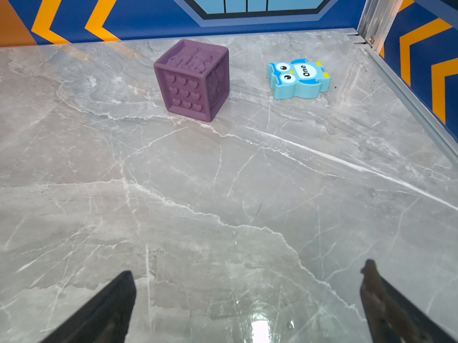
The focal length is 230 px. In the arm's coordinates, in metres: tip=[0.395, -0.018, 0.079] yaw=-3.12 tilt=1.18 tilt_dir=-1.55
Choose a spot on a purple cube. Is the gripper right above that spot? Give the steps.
Purple cube: at (192, 74)
Where the gripper would land: (249, 312)
Offset right in the image ≈ -0.055 m
Offset up in the image ≈ 0.165 m
Image right, in the arm's axes = (cos(yaw), sin(yaw)) = (cos(-3.12), sin(-3.12)) = (-1.000, -0.022)
Image up, in the arm's axes = (-sin(yaw), cos(yaw)) = (0.022, -1.000)
Move = offset right * image right + offset up * image up = -0.055 * (-1.000, -0.022) + 0.165 * (0.022, -1.000) = (0.059, -0.164) m
Target = tip + move = (0.395, -0.018) + (0.059, -0.164) = (0.454, -0.182) m
Distance to move = sqrt(0.059^2 + (-0.164)^2) = 0.174 m
Lined up (within 0.02 m)? 0.174 >= 0.02, so no
